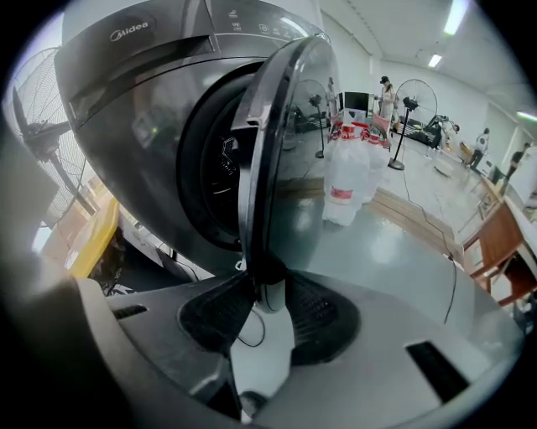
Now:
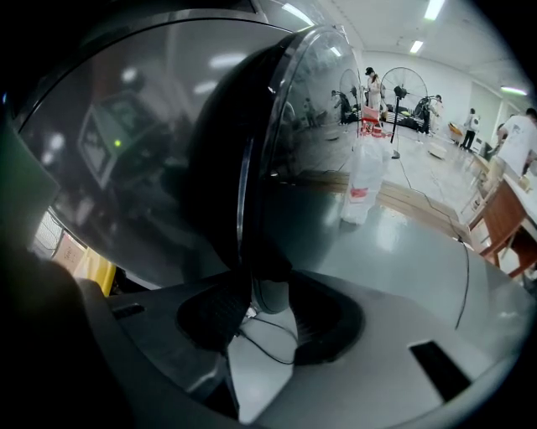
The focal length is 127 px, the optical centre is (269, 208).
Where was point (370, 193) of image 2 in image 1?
[356, 197]
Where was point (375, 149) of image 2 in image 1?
[362, 153]
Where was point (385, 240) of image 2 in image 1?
[368, 245]
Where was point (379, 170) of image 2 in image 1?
[366, 175]
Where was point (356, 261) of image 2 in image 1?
[334, 260]
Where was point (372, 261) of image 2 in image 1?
[351, 262]
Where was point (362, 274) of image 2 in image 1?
[338, 273]
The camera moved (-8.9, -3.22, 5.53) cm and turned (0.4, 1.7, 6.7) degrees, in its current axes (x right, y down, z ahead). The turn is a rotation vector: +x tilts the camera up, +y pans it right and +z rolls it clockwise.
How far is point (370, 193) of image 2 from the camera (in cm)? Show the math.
In image 1: (356, 197)
Lens distortion: too large to triangulate
Depth ≈ 54.0 cm
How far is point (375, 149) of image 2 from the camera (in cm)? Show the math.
In image 1: (362, 153)
Lens distortion: too large to triangulate
Depth ≈ 41.3 cm
